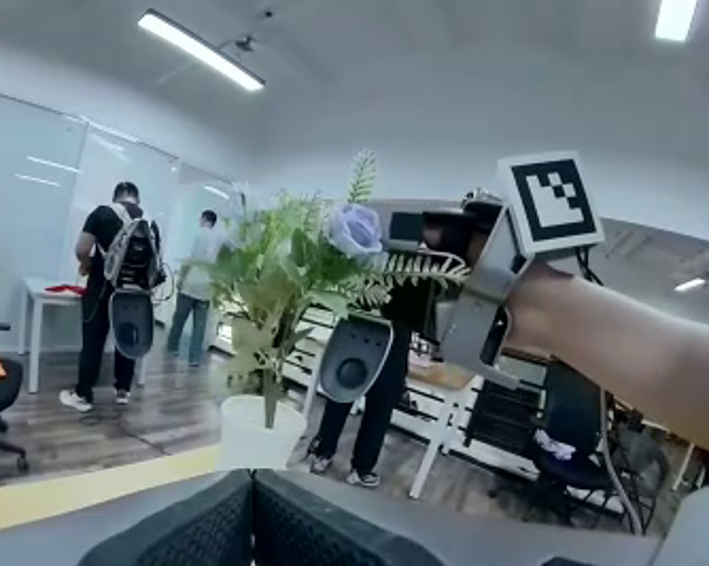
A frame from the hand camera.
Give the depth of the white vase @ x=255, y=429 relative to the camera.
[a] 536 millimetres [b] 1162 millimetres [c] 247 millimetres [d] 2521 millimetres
c
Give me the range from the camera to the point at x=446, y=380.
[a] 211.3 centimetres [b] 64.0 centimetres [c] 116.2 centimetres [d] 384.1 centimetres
a
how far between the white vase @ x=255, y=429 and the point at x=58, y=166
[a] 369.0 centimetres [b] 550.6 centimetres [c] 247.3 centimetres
a
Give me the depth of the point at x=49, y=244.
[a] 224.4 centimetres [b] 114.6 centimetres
a
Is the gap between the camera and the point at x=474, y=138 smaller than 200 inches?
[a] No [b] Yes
b
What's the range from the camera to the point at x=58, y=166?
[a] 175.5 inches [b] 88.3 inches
b
